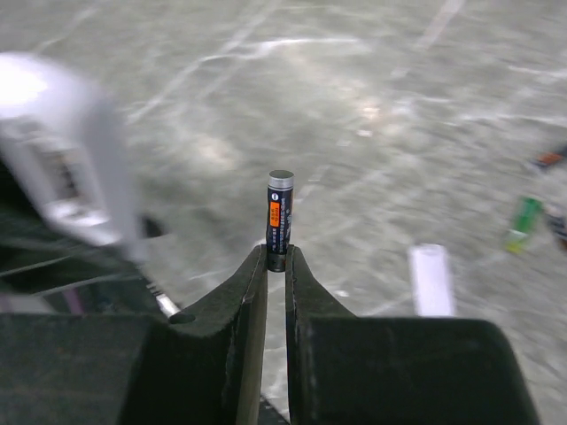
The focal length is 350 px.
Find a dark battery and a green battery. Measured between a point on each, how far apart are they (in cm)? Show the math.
Dark battery: at (280, 183), depth ≈ 12.7 cm
Green battery: at (530, 207), depth ≈ 25.8 cm
Offset in the image plane ≈ 18.3 cm
Depth offset = 25.8 − 12.7 = 13.1 cm
Distance = √(offset in the image plane² + depth offset²) = √(18.3² + 13.1²) = 22.5 cm
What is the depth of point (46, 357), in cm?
3.1
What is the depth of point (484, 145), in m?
0.272
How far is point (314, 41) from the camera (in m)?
0.306
